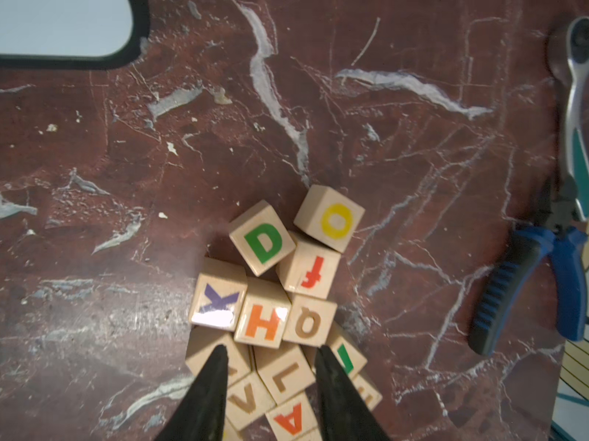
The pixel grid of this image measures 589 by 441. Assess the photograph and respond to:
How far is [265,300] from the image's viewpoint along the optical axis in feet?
0.495

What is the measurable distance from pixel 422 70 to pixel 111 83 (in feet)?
0.678

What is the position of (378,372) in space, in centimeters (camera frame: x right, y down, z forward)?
(7.1, 12.3, 22.4)

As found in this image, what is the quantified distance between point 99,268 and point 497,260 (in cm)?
31.6

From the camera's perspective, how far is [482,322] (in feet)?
0.756

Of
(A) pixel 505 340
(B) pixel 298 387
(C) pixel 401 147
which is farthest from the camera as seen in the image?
(A) pixel 505 340

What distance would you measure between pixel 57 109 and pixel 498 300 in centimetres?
33.9

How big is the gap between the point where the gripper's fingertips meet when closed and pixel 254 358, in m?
0.086

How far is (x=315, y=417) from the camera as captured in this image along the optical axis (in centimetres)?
17.9

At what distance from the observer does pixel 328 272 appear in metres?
0.159

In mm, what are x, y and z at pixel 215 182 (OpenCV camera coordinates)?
(-53, -24, 160)

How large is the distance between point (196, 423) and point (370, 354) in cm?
19.0

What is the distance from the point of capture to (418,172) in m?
0.200

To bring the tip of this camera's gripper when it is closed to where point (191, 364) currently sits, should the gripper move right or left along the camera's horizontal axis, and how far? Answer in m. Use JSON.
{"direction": "left", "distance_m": 0.054}

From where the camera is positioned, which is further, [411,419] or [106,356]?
[411,419]

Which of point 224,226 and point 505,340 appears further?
point 505,340

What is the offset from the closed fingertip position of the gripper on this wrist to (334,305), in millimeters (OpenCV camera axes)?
(34, 2, 70)

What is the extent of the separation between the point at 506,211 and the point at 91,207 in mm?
317

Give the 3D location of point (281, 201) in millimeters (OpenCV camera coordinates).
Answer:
(-10, -13, 174)

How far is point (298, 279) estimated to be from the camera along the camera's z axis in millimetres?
154

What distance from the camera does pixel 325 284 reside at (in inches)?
6.32

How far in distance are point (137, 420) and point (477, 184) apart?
1.024ft

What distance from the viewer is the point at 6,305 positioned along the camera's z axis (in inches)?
5.38

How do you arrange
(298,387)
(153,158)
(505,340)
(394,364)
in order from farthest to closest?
(505,340) > (394,364) > (298,387) > (153,158)

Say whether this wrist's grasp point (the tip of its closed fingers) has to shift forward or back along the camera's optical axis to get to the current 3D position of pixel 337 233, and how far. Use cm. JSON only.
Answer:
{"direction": "forward", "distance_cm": 6.1}

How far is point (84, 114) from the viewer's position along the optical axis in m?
0.132

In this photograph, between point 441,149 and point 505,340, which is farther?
point 505,340
